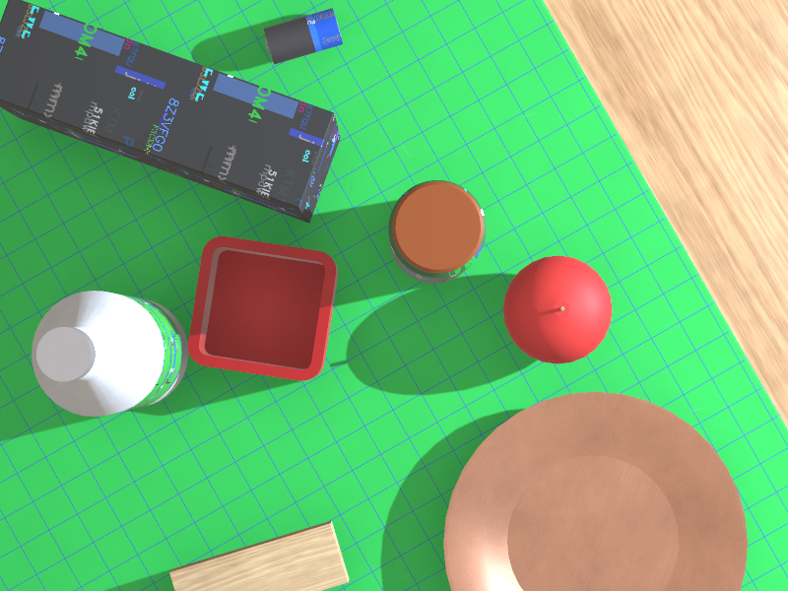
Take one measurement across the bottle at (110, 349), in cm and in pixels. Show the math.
Physical size: about 7.3 cm
Edge pixels: (110, 293), (110, 414)
Apparent size = 414 - 293 = 121 px
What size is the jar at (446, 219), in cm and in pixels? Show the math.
Physical size: about 6.5 cm
Edge pixels: (400, 266), (471, 195)
Apparent size = sqrt((471 - 400)^2 + (266 - 195)^2) = 100 px
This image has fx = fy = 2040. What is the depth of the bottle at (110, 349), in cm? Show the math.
Distance from the camera = focal length * physical size / apparent size = 2040 * 7.3 / 121 = 123.1 cm
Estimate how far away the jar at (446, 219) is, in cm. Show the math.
Distance from the camera = focal length * physical size / apparent size = 2040 * 6.5 / 100 = 132.6 cm
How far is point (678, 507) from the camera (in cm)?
140.8
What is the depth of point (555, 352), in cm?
136.0
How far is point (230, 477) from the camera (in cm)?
141.4
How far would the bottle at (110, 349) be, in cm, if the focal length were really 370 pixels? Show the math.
Distance from the camera = focal length * physical size / apparent size = 370 * 7.3 / 121 = 22.3 cm
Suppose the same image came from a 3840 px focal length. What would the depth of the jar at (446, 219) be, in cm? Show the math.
Distance from the camera = focal length * physical size / apparent size = 3840 * 6.5 / 100 = 249.6 cm
